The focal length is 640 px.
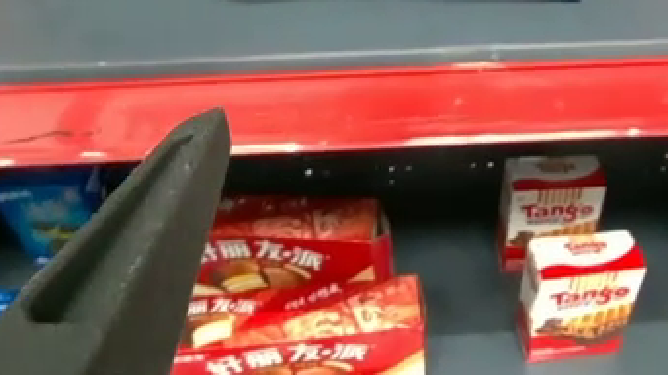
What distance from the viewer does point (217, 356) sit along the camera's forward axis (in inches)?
23.03

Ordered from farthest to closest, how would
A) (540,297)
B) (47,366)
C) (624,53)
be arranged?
(540,297), (624,53), (47,366)

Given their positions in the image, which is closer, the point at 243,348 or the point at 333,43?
the point at 333,43

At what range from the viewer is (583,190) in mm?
625

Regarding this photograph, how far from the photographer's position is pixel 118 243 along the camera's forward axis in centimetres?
9.5

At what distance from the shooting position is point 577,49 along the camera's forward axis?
30.4 cm

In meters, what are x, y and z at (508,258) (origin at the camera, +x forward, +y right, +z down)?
(0.699, 0.198, 0.080)

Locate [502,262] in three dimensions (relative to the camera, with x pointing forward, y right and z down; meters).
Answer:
(0.706, 0.193, 0.085)

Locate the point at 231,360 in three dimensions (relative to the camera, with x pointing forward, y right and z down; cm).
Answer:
(59.0, -8.6, 15.1)

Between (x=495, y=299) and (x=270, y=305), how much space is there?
0.249m

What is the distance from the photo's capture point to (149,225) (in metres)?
0.097

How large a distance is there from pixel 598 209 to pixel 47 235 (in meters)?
0.608

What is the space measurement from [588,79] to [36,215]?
0.636m

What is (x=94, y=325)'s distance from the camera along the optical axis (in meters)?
0.081

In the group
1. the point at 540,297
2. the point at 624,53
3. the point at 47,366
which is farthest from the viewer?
the point at 540,297

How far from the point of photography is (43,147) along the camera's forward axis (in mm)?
344

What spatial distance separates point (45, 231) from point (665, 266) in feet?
2.290

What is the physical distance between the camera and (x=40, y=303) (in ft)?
0.279

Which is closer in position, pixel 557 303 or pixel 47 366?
pixel 47 366

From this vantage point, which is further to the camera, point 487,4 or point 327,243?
point 327,243

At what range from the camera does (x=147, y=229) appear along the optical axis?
0.318 feet

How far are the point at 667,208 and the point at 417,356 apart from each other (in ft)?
1.247

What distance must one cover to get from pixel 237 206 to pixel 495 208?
0.307 m
